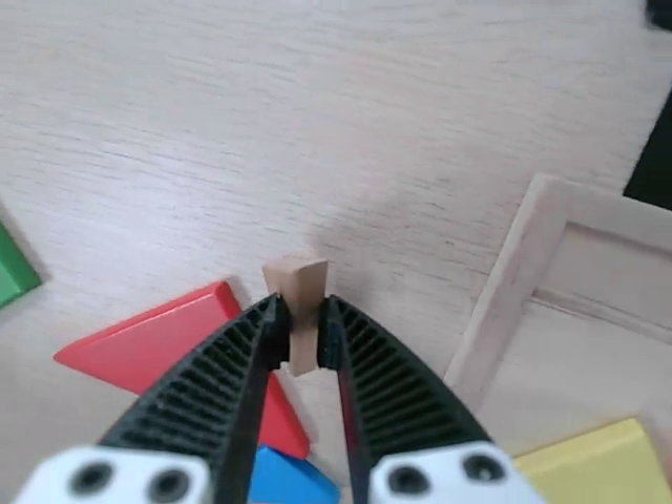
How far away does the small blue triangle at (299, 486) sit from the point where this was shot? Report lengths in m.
0.172
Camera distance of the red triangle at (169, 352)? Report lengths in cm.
16.6
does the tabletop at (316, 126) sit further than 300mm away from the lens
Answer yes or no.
No
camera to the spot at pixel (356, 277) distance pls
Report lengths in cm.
15.6
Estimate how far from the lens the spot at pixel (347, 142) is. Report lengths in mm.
145
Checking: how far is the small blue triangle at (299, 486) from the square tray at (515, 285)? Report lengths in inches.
4.1
